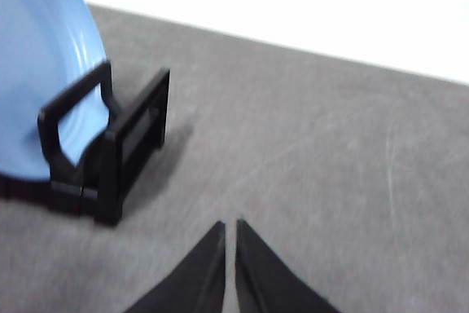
the blue plate at pixel (19, 64) horizontal side vs hand - left
forward distance from the gripper tips along the tool axis to the blue plate at pixel (19, 64) - 19.5cm
wrist image vertical delta from the gripper's centerline to the blue plate at pixel (19, 64) - up: 2.5cm
